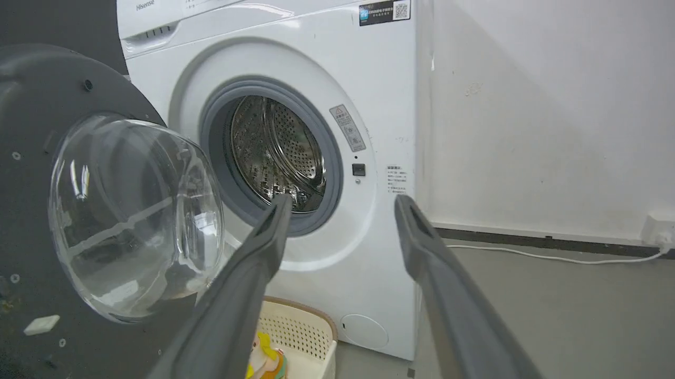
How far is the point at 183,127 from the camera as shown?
57.3 cm

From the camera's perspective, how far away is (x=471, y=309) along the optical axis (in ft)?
0.210

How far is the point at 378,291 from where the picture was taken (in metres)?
0.523

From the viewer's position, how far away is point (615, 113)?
0.670 meters

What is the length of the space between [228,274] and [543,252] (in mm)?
1105

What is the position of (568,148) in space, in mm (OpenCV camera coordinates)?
(686, -112, 745)

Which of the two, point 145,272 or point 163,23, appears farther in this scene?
point 163,23

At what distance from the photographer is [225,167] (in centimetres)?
62.5

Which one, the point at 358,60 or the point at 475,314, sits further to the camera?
the point at 358,60

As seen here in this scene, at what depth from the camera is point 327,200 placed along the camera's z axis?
0.497 meters

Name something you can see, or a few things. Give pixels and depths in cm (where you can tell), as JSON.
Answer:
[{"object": "washing machine", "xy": [379, 79], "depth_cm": 35.8}, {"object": "door", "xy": [32, 95]}]

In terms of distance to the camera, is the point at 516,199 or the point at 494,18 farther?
the point at 516,199

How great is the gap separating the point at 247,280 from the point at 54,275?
30.1 cm

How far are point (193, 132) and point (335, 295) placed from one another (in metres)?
0.478

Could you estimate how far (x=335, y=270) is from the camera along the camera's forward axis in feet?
1.776

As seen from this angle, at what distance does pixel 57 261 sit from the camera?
24.2 centimetres

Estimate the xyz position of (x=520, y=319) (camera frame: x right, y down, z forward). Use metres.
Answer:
(0.486, 0.353, 0.669)

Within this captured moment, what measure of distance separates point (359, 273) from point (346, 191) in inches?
6.81
